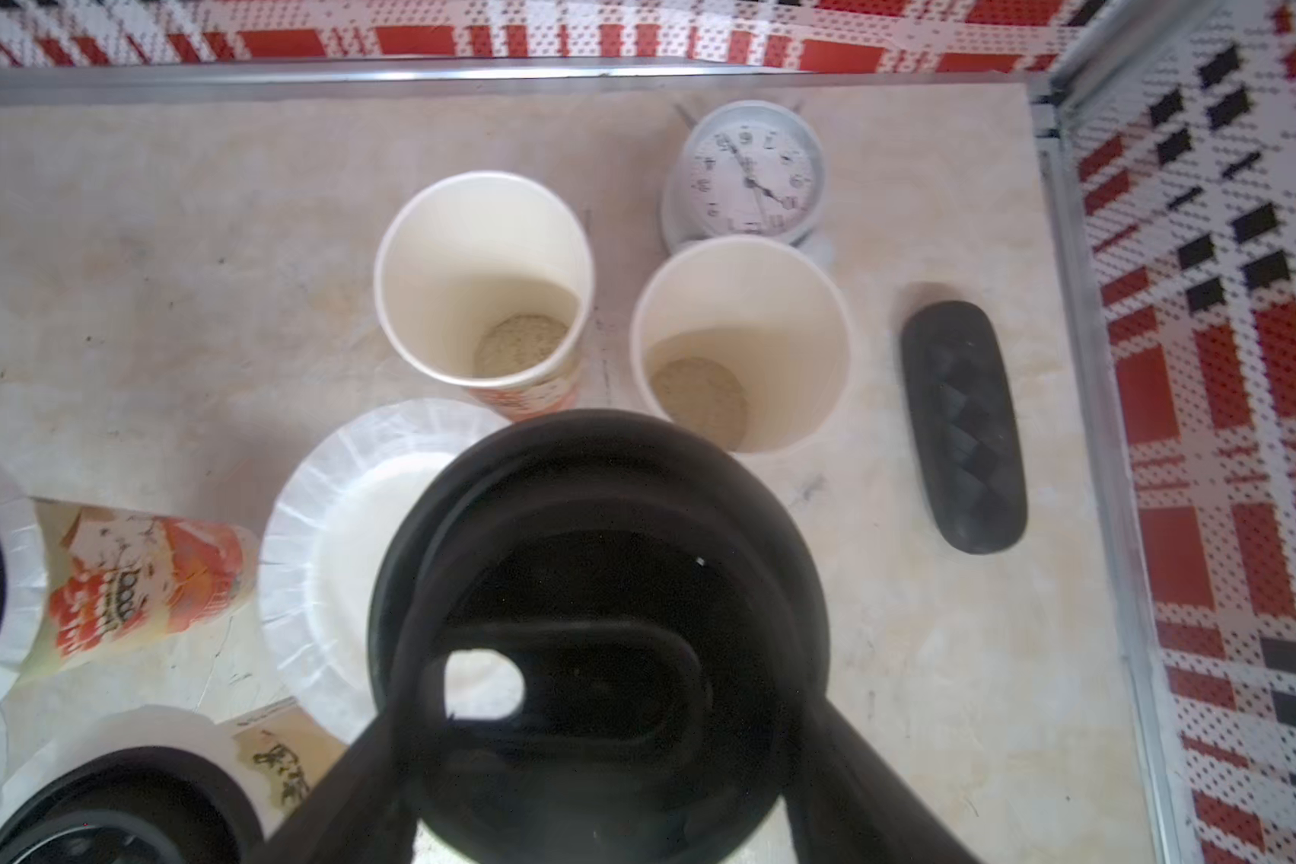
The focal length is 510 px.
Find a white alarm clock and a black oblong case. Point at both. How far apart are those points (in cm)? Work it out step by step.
White alarm clock: pixel (743, 171), depth ≈ 35.8 cm
Black oblong case: pixel (960, 426), depth ≈ 33.5 cm
Offset in the image plane ≈ 21.5 cm
Depth offset = 35.8 - 33.5 = 2.3 cm
Straight-line distance = √(offset in the image plane² + depth offset²) = √(21.5² + 2.3²) = 21.6 cm
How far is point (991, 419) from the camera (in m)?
0.337
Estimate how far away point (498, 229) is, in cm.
24.2
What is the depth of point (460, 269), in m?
0.260
